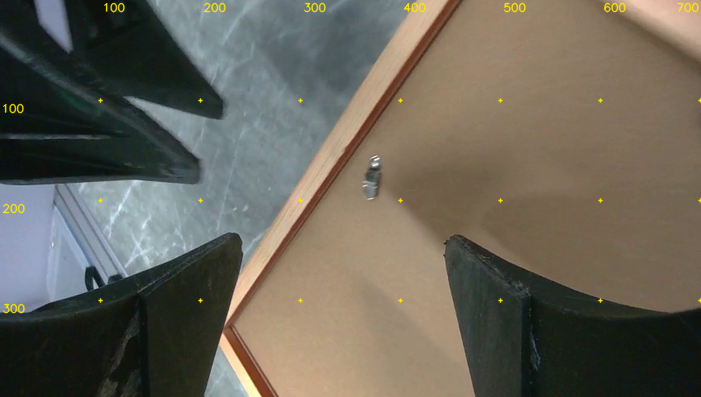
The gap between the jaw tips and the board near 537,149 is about 0.09 m.
